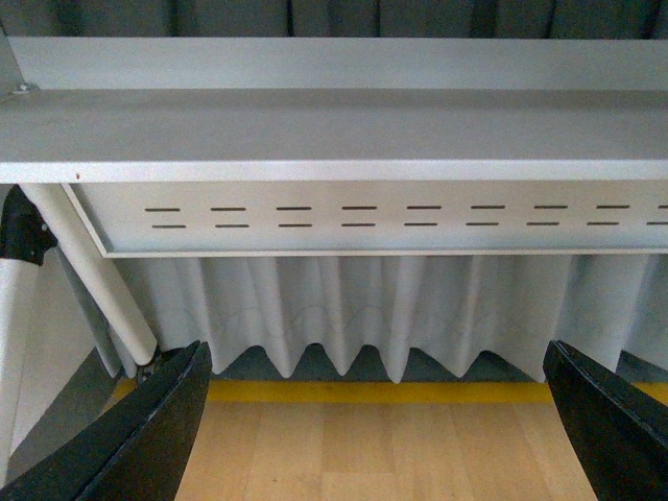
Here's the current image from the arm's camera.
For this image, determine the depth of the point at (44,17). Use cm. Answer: That's 49.4 centimeters.
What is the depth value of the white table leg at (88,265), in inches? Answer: Somewhere near 22.3 inches.
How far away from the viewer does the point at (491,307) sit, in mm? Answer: About 767 millimeters.
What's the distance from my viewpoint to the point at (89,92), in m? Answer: 0.520 meters.
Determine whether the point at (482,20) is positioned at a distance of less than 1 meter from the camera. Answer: yes
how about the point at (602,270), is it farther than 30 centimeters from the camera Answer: yes
